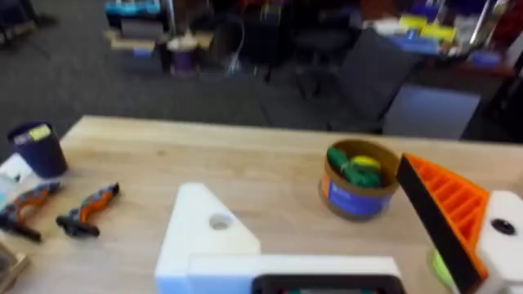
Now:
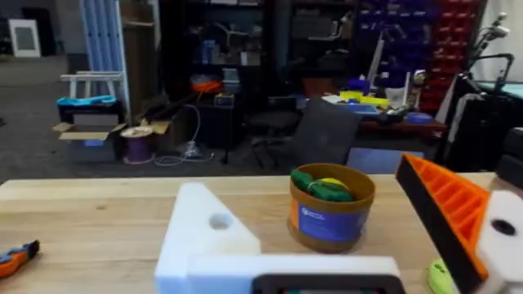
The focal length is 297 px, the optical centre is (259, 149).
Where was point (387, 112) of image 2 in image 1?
[449, 52]
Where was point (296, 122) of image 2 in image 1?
[345, 46]
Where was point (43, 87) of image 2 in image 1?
out of view
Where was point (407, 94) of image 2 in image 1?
[479, 28]
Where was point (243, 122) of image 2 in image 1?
[289, 39]
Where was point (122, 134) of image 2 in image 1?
[168, 47]
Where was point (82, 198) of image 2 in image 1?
[145, 141]
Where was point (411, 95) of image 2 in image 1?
[484, 29]
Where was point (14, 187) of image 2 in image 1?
[90, 124]
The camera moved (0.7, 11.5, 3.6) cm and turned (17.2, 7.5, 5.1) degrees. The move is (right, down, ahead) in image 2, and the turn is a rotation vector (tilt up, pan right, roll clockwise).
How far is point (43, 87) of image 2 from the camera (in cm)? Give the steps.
In image 1: out of view, so can't triangulate
Depth ≈ 529.1 cm
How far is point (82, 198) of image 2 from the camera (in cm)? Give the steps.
In image 1: (145, 141)
Lens distortion: small
With the camera's turn undone = (145, 141) rotated by (-17.2, -7.5, -5.1) degrees = (95, 248)
Disparity in y = 248 - 198 = 50 px
Pixels from centre = 248 - 149 = 99 px
Depth = (focal length * move down - pixels from centre * move ahead) / disparity = (297 * 11.5 - 99 * 3.6) / 50 = (3415.5 - 356.4) / 50 = 3059.1 / 50 = 61.2 cm
